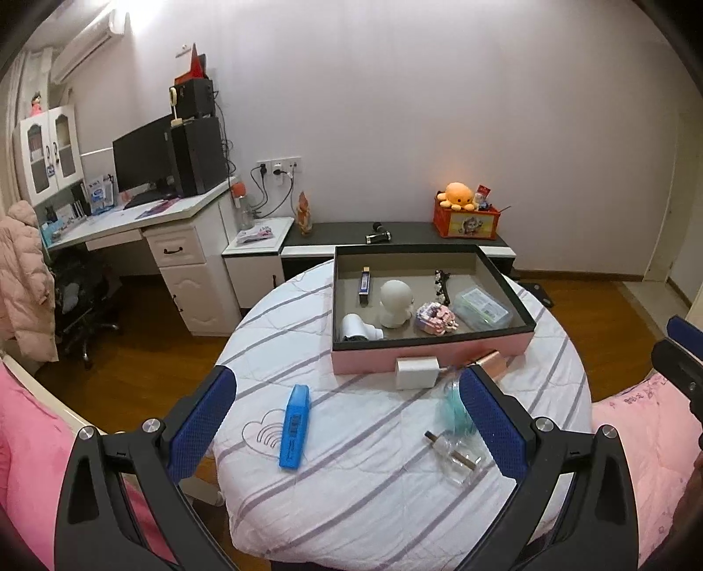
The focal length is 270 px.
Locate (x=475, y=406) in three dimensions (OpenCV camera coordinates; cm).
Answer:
(5.0, 4.5, 8.8)

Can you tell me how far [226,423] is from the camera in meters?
0.27

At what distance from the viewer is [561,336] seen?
0.34 meters

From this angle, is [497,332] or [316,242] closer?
[497,332]

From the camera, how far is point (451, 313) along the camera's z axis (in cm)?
38.2

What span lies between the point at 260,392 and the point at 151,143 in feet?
5.00

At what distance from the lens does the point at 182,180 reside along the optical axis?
3.391ft

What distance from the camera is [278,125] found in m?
1.19

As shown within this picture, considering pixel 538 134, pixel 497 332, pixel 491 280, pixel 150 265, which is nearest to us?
pixel 497 332

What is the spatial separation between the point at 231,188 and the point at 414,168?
97.9 centimetres

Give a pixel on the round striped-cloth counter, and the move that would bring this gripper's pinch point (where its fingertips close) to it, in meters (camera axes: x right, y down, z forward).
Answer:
(360, 505), offset (0.016, 0.172, 0.067)

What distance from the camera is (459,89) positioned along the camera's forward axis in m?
1.02

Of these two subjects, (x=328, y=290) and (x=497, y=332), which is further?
(x=328, y=290)

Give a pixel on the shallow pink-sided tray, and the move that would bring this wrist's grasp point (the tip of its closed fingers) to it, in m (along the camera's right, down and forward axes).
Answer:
(433, 303), offset (0.135, -0.012, 0.264)

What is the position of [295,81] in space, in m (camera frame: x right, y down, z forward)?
(-0.246, -1.038, 1.043)

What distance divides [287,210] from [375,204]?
49.4 cm

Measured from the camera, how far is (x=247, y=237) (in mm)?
1297

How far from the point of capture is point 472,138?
1177mm

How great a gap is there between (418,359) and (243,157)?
4.675 ft
